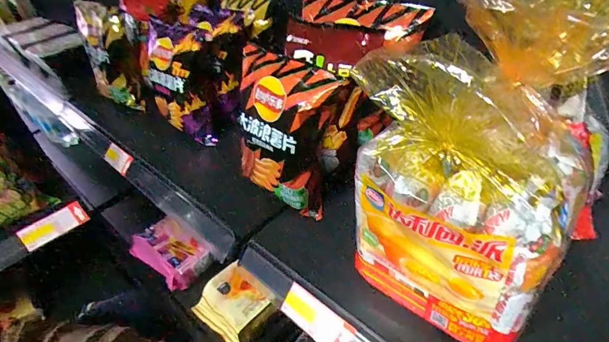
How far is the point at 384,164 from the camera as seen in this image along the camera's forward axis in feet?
1.021

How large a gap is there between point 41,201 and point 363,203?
1.768 feet

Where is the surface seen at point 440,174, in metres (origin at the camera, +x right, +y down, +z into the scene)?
(0.117, 0.003, 0.303)

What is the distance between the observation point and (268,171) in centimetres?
51.5

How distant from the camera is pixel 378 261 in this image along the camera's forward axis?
0.383m

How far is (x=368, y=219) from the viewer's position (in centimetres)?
35.4

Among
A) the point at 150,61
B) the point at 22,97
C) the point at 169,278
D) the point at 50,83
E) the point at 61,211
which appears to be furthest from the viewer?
the point at 22,97

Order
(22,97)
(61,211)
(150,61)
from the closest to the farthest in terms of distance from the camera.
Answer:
(61,211)
(150,61)
(22,97)

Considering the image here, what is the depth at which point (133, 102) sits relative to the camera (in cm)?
85.7

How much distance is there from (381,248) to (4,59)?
1378 millimetres

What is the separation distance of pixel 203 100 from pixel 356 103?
292 millimetres

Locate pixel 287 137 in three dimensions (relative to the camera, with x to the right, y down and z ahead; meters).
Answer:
(-0.021, -0.044, 0.451)

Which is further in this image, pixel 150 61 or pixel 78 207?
pixel 150 61

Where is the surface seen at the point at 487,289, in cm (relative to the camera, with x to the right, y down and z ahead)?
(15.3, 9.9, 29.5)

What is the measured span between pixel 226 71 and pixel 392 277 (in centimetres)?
53.8

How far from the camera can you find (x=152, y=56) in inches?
26.44

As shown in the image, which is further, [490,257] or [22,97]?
[22,97]

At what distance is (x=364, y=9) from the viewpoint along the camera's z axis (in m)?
0.529

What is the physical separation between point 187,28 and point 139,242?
0.534m

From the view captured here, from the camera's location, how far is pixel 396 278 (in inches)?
14.79

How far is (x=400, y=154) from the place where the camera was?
307 mm

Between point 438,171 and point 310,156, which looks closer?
point 438,171

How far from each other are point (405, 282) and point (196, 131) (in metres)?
0.499
